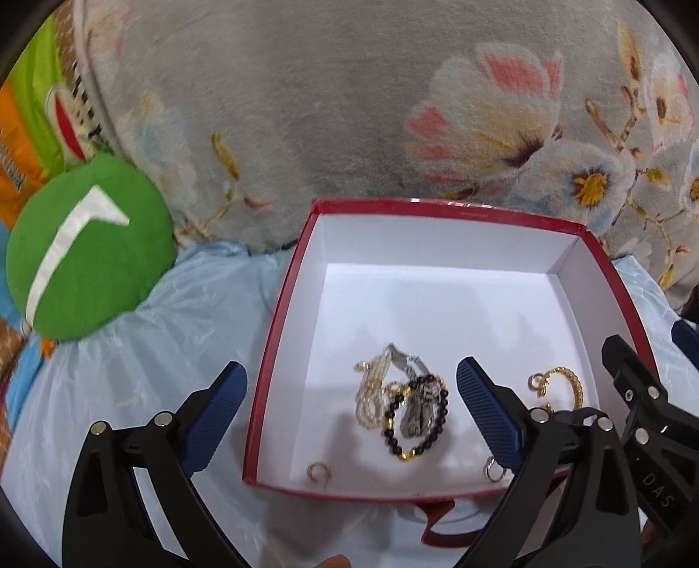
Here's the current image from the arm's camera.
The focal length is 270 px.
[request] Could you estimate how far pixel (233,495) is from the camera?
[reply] 15.1 cm
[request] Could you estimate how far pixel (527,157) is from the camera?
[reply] 23.5 cm
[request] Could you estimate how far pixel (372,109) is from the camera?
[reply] 22.9 cm
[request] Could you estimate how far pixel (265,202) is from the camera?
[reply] 33.6 cm
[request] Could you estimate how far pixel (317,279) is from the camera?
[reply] 27.0 cm
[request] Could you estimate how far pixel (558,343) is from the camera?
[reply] 22.9 cm
